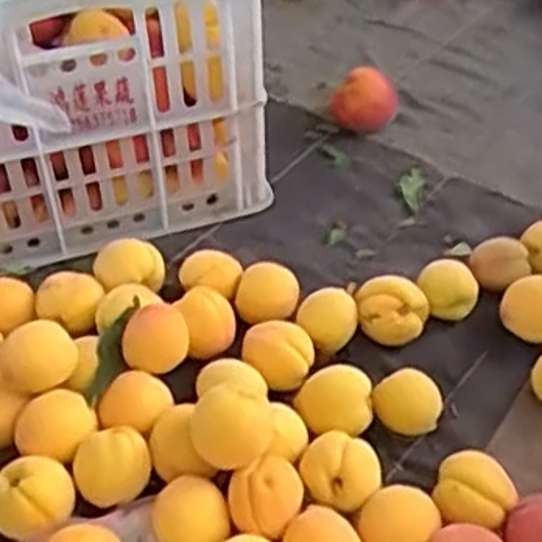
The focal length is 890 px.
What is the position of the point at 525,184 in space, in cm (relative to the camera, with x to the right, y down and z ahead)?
(28.8, -9.7, 99.0)

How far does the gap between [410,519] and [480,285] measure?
0.859ft

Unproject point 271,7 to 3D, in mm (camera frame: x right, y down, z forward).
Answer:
(0, -370, 1229)

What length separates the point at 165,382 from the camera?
77.0 cm

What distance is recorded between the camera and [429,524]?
67.9cm

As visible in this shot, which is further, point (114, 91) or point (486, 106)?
point (486, 106)

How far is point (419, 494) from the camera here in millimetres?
686

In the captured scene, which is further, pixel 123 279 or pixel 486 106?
pixel 486 106

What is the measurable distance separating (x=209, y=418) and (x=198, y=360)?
11.4 centimetres

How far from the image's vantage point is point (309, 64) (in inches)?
44.60

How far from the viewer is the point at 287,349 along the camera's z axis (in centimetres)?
77.6

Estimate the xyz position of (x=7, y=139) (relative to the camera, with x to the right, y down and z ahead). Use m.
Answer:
(-0.227, -0.115, 0.785)

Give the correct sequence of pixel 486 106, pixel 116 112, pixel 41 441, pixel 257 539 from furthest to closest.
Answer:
pixel 486 106, pixel 116 112, pixel 41 441, pixel 257 539

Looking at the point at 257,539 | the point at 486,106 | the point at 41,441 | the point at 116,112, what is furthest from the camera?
the point at 486,106

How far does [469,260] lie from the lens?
2.845ft

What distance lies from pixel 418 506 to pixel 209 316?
0.238 meters

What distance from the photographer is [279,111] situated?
1055 mm

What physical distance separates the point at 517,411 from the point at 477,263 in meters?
0.152

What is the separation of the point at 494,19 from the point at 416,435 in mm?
666

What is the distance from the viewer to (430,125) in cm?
111.4

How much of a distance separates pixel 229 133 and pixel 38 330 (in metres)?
0.265

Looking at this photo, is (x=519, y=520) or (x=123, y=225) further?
(x=123, y=225)

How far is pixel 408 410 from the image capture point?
754 mm
